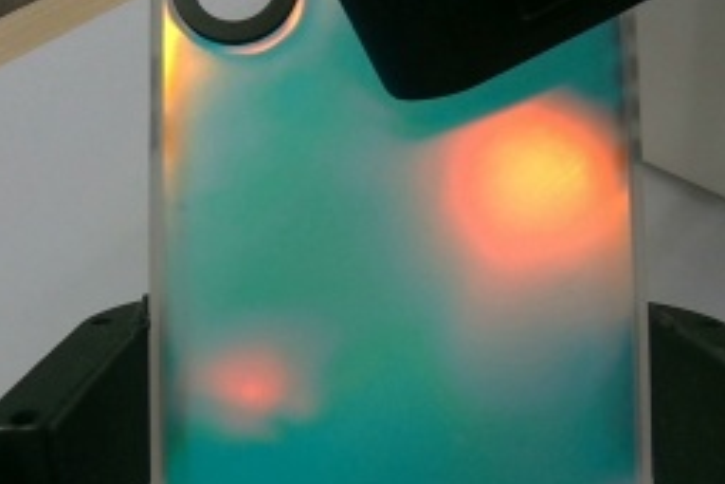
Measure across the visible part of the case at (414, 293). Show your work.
Physical size ≈ 6.4 cm
Opposite edges: (154, 293), (635, 293)
Size in the image = 635 - 154 = 481 px
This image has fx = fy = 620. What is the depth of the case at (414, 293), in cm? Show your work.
Depth = focal length × physical size / size in the image = 620 × 6.4 / 481 = 8.2 cm
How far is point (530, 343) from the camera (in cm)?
8.1
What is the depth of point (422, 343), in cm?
8.1
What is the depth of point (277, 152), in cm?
8.3
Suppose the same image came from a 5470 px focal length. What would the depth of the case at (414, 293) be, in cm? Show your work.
Depth = focal length × physical size / size in the image = 5470 × 6.4 / 481 = 72.8 cm
